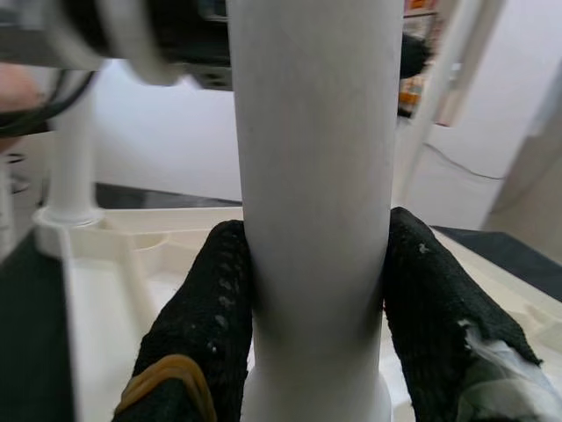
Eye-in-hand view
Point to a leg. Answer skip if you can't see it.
x=312, y=176
